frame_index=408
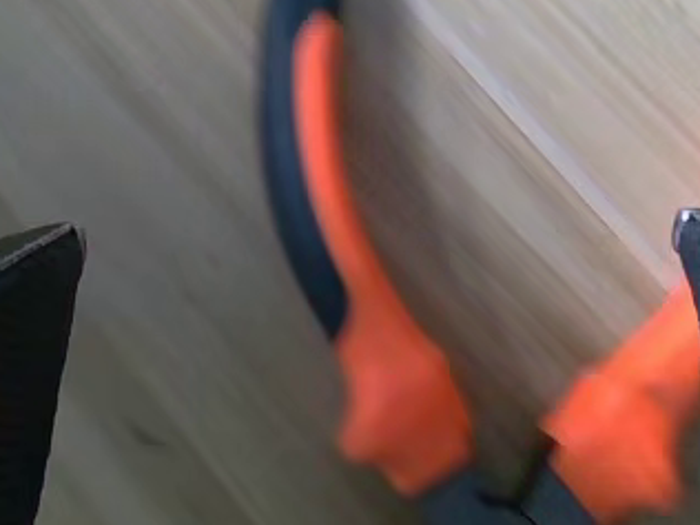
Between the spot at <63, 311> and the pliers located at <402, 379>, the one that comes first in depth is the spot at <63, 311>.
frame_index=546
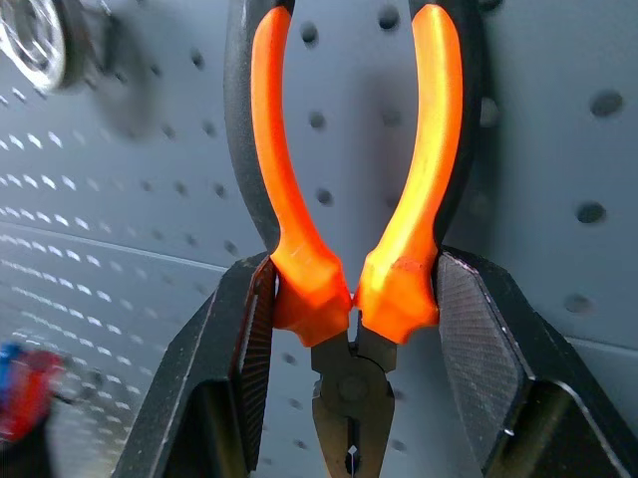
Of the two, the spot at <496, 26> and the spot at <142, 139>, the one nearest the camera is the spot at <496, 26>.
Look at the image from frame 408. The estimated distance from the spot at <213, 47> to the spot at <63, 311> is 7.9 cm.
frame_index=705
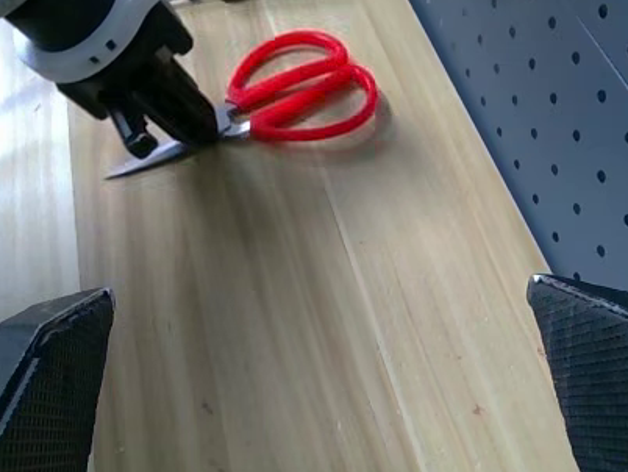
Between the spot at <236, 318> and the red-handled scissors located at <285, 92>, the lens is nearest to the spot at <236, 318>.
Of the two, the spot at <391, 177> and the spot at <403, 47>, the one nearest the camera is the spot at <391, 177>.
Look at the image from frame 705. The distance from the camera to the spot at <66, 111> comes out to 36.6 cm.
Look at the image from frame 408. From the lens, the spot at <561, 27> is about 15.7 cm away.
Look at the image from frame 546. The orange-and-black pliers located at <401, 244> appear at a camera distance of 8.4 cm.
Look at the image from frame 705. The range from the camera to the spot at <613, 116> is 26.7 cm.
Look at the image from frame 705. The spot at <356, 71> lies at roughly 37.7 cm from the camera.
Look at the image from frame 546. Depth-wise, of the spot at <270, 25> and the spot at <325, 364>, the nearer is the spot at <270, 25>.
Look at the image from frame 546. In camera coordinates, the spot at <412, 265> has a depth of 8.4 cm.
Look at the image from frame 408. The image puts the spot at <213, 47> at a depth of 15.8 cm.
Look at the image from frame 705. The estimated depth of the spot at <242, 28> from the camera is 41.1 cm.
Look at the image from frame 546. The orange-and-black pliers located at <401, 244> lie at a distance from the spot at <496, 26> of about 5.2 cm.
